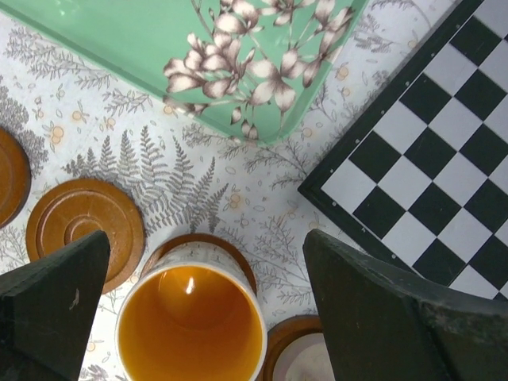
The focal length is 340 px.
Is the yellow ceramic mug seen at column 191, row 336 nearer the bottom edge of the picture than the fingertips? Yes
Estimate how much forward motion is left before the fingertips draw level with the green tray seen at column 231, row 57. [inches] Roughly 9.0in
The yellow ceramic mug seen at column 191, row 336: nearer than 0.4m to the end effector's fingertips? Yes
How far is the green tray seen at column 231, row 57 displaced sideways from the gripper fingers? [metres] Right: 0.023m
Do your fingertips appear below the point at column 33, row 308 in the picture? No
